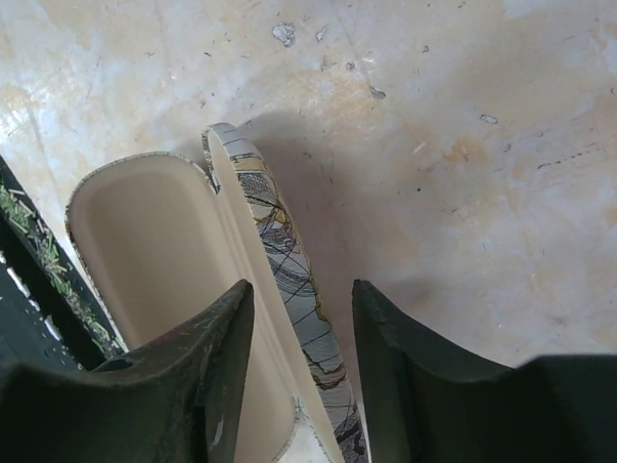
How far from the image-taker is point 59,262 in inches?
9.73

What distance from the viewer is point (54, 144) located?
7.90 inches

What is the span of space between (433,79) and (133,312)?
14.7 cm

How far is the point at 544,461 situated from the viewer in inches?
1.41

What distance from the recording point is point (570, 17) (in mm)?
132

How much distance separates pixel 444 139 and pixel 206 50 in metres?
0.104

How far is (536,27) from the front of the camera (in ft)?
0.443

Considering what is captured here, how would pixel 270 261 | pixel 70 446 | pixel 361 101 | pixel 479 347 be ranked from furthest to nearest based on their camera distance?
1. pixel 479 347
2. pixel 361 101
3. pixel 270 261
4. pixel 70 446

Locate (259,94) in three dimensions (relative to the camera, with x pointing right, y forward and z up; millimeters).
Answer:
(-20, 167, 57)

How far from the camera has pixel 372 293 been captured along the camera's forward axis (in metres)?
0.126

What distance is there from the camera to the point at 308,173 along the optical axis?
0.173 m

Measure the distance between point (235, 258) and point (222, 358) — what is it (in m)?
0.105

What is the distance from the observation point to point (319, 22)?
15.2 cm

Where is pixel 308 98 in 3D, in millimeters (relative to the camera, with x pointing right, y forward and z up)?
(0, 162, 54)

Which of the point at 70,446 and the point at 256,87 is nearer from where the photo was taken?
the point at 70,446

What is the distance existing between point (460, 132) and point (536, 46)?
37 millimetres

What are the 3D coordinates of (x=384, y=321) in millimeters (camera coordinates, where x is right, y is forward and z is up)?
(19, 102, -23)

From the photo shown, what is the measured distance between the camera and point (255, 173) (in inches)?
4.88

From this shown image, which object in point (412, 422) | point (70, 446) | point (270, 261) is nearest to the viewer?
point (70, 446)

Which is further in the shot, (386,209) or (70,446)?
(386,209)

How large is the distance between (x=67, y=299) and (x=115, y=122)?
0.132m

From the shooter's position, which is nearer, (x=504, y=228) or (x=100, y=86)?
(x=504, y=228)

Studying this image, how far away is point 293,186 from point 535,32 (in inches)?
4.18
